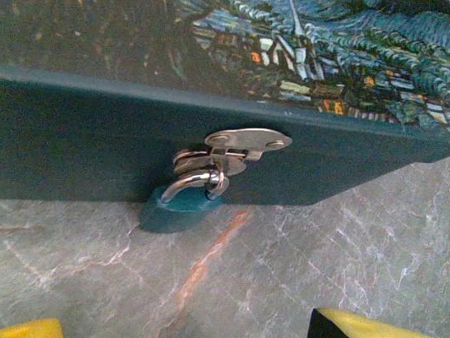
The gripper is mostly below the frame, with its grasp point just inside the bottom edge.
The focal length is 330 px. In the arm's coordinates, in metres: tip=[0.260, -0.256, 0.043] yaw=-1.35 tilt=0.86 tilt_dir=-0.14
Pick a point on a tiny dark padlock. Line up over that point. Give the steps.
Tiny dark padlock: pixel (176, 207)
Spot straight below the gripper: (152, 325)
Gap right in the image ≈ 0.000 m
Gap up in the image ≈ 0.038 m
Image right, in the arm's axes = (cos(yaw), sin(yaw)) = (cos(-1.35), sin(-1.35)) = (0.219, -0.976)
Image up, in the arm's axes = (-sin(yaw), cos(yaw)) = (0.976, 0.219)
Move = gap right * image right + gap up * image up = 0.000 * (0.219, -0.976) + 0.038 * (0.976, 0.219) = (0.037, 0.008) m
New position = tip + move = (0.260, -0.256) + (0.037, 0.008) = (0.297, -0.248) m
Length of the move = sqrt(0.037^2 + 0.008^2) = 0.038 m
Lined up to begin with (within 0.02 m)? 0.038 >= 0.02, so no
